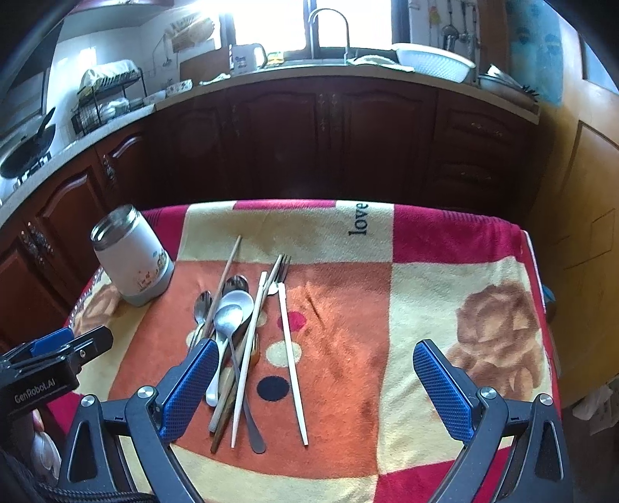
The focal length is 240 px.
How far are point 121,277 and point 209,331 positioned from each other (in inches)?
6.35

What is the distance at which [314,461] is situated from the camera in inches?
6.67

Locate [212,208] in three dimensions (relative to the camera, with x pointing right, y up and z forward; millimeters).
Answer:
(-166, 112, 366)

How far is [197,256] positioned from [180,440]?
27.5 centimetres

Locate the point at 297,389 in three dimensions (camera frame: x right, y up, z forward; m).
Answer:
(-0.014, -0.114, 0.218)

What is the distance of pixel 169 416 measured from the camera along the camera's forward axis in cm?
6.0

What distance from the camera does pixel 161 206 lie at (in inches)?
39.91

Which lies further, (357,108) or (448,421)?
(357,108)

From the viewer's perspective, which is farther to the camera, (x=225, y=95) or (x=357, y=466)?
(x=225, y=95)

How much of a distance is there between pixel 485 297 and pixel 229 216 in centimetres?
40.2

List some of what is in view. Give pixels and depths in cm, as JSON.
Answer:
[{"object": "blanket-covered table", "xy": [445, 248], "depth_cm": 30.3}]

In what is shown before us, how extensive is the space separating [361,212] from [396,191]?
29.53 inches

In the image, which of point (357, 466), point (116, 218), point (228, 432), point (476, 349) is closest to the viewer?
point (357, 466)

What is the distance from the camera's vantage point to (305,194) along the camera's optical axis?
105.7 centimetres

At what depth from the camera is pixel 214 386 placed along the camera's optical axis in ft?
0.70

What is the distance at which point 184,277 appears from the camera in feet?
1.10

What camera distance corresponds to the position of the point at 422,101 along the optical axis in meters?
0.64

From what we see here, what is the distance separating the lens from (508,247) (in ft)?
0.91
